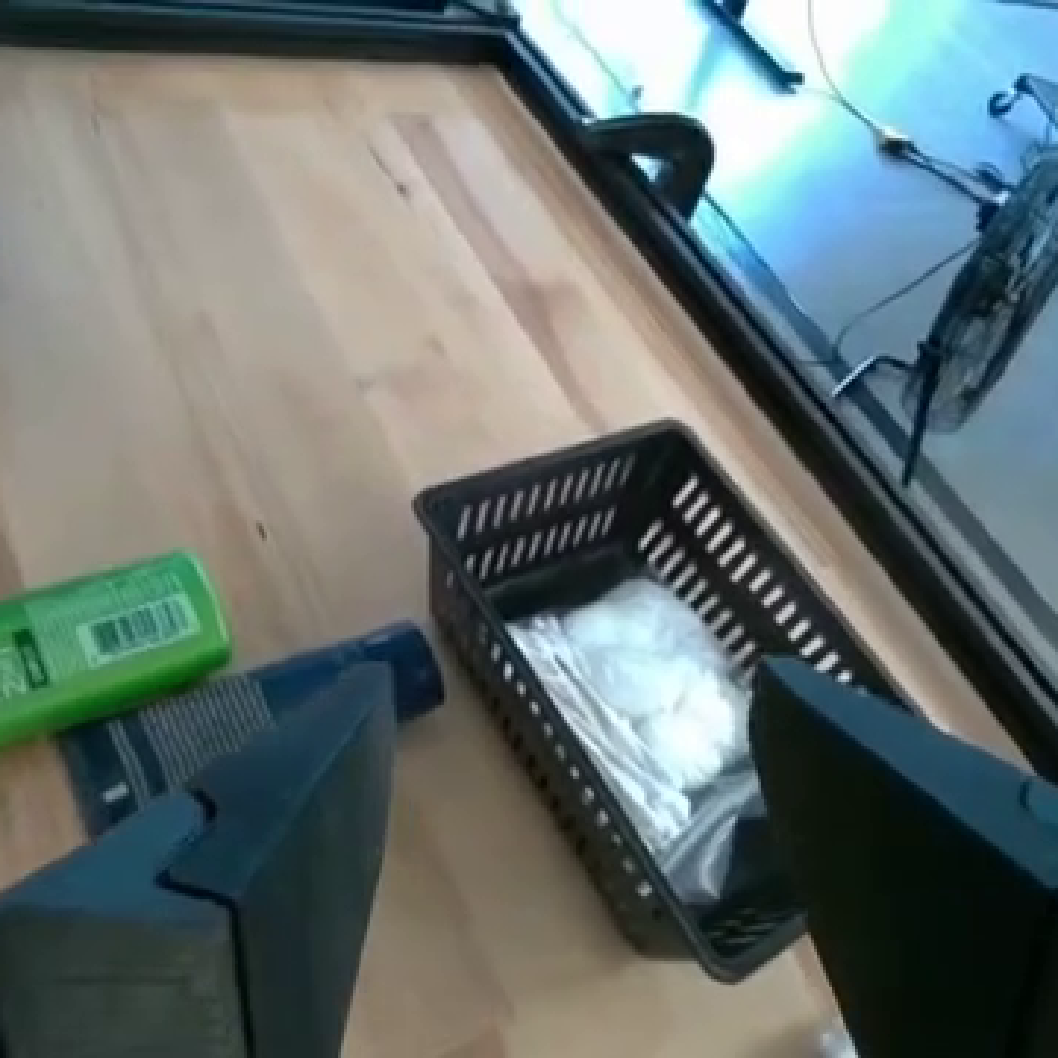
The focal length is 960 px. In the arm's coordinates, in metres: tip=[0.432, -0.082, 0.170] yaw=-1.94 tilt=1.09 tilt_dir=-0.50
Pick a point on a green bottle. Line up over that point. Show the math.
Green bottle: pixel (24, 665)
Spot straight below the gripper: (373, 1048)
Offset right in the picture ≈ -0.102 m
Offset up in the picture ≈ 0.077 m
Picture right, in the arm's axes = (cos(yaw), sin(yaw)) = (cos(-1.94), sin(-1.94)) = (-0.361, -0.933)
Picture up, in the arm's axes = (-sin(yaw), cos(yaw)) = (0.933, -0.361)
Move = offset right × picture right + offset up × picture up = -0.102 × (-0.361, -0.933) + 0.077 × (0.933, -0.361) = (0.109, 0.067) m
Target = tip + move = (0.432, -0.082) + (0.109, 0.067) = (0.541, -0.015) m
Length of the move = √(0.109² + 0.067²) = 0.128 m
Lined up before moving (within 0.02 m)? 0.128 ≥ 0.02, so no
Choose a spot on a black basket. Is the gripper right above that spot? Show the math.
Black basket: pixel (618, 509)
Spot straight below the gripper: (373, 1048)
Offset right in the picture ≈ 0.070 m
Offset up in the picture ≈ 0.174 m
Picture right, in the arm's axes = (cos(yaw), sin(yaw)) = (cos(-1.94), sin(-1.94)) = (-0.361, -0.933)
Picture up, in the arm's axes = (-sin(yaw), cos(yaw)) = (0.933, -0.361)
Move = offset right × picture right + offset up × picture up = 0.070 × (-0.361, -0.933) + 0.174 × (0.933, -0.361) = (0.137, -0.128) m
Target = tip + move = (0.432, -0.082) + (0.137, -0.128) = (0.569, -0.210) m
Length of the move = √(0.137² + (-0.128)²) = 0.187 m
Lined up (within 0.02 m)? 0.187 ≥ 0.02, so no
